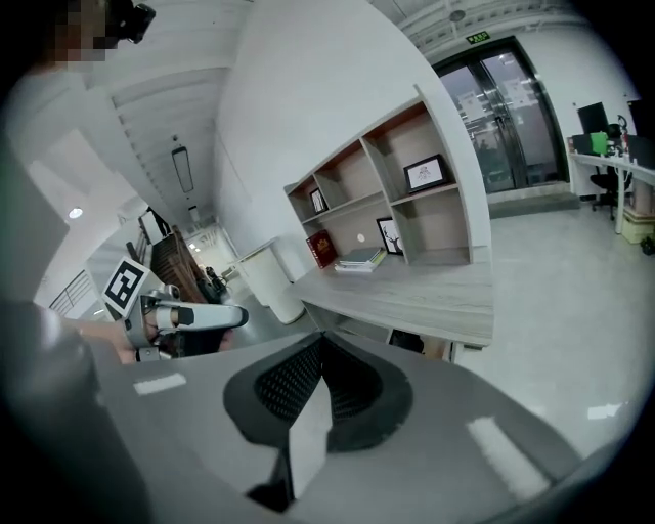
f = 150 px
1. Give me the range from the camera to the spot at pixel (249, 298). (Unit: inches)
About 107.8 inches from the camera.
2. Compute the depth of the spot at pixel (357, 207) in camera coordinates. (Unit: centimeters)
About 80.7 centimeters.
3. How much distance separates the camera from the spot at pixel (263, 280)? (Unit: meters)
That's 1.284 meters.
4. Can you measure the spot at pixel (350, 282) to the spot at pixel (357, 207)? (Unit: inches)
Around 16.1 inches.
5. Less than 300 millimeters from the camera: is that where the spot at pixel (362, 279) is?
no
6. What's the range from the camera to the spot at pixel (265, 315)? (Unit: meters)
It's 1.801 meters away.
